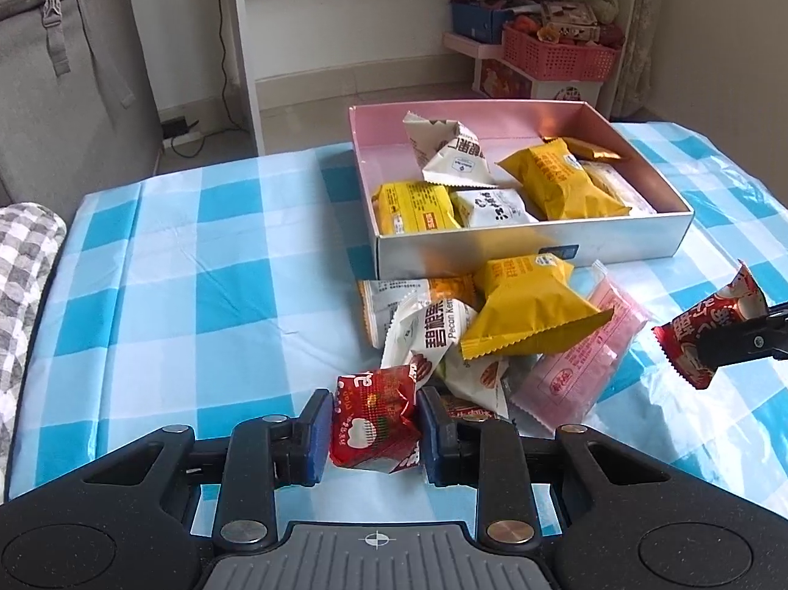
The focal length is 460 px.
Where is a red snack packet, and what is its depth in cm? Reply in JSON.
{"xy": [375, 417], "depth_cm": 14.0}
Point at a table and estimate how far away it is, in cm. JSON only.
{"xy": [195, 265], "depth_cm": 31.8}
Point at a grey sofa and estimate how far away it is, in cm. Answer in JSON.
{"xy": [13, 112], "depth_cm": 31.0}
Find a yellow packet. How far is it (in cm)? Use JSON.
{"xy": [531, 313], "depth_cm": 20.9}
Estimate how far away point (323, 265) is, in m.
0.32
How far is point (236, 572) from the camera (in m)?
0.05
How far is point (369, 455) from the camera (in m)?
0.14
